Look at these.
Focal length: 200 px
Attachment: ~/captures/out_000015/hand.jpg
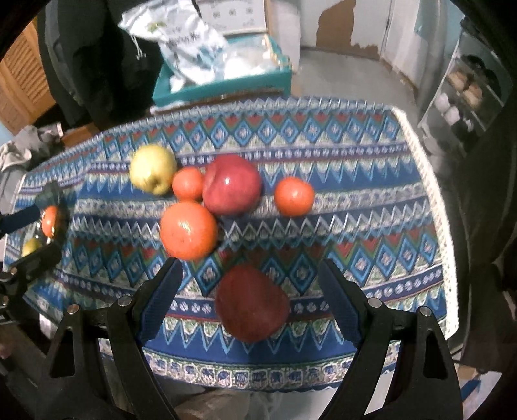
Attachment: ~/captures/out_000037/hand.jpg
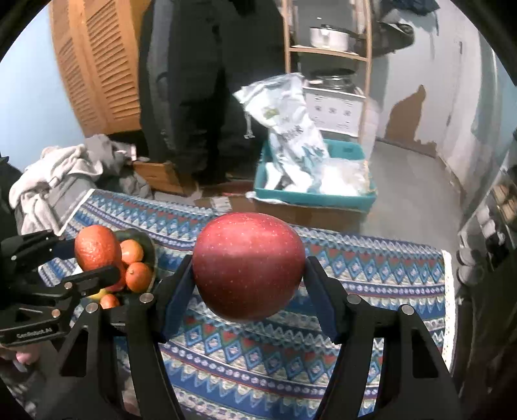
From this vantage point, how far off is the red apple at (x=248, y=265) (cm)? Looks like 9.4 centimeters.
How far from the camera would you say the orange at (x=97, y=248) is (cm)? Around 12.0 centimeters.
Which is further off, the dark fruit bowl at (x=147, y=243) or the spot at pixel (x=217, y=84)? That's the spot at pixel (x=217, y=84).
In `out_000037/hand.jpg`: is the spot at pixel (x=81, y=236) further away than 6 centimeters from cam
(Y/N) Y.
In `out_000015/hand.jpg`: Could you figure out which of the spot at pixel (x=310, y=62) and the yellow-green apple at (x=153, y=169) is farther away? The spot at pixel (x=310, y=62) is further away.
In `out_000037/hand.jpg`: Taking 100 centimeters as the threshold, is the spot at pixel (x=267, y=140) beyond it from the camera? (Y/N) N.
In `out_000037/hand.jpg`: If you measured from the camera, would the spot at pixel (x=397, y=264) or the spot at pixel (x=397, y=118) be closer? The spot at pixel (x=397, y=264).
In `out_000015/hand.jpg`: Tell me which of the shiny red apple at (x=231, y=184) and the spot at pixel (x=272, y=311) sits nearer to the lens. The spot at pixel (x=272, y=311), it seems.
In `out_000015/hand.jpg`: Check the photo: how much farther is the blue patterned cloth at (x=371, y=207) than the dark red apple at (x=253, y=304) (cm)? About 8.5 centimeters.
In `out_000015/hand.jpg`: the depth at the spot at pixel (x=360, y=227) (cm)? Maybe 22.1 centimeters.
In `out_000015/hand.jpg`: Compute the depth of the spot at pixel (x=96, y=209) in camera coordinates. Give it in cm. That's 25.4 centimeters.
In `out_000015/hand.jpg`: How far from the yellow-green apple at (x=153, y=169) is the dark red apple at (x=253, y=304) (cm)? They're about 19.1 centimeters apart.
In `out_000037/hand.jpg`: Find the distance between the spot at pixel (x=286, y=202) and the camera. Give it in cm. The spot at pixel (x=286, y=202) sits about 54.1 centimeters away.
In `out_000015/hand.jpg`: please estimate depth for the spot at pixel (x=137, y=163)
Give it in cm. Roughly 22.4 centimeters from the viewpoint.
